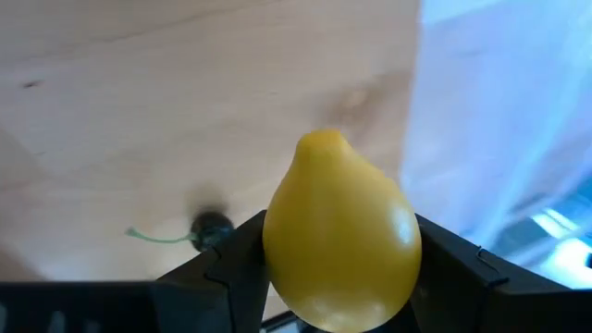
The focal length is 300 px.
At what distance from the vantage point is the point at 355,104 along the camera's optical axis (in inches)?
6.92

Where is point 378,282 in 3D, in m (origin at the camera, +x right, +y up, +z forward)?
(0.020, -0.028, 0.073)

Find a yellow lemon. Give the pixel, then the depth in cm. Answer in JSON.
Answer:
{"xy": [341, 237], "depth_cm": 7.3}

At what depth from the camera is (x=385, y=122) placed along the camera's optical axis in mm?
194

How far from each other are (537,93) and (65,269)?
357 mm

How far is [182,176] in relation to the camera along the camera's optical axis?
16.0 cm

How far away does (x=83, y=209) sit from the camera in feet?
0.491

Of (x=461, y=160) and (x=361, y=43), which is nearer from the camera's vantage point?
(x=361, y=43)

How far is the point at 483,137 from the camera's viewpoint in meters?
0.252

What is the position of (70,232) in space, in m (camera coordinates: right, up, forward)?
(-0.119, -0.033, 0.155)

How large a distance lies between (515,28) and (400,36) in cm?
8.9

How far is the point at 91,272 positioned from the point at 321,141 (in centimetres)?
17.7

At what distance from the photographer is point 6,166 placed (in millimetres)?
124

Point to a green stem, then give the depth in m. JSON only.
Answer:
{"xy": [166, 240], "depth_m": 0.187}

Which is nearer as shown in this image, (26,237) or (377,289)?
(377,289)

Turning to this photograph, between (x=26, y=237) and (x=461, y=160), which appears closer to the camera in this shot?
(x=26, y=237)

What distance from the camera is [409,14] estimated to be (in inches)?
5.93

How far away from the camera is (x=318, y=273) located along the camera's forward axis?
74mm

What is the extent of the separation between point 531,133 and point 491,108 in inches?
3.38
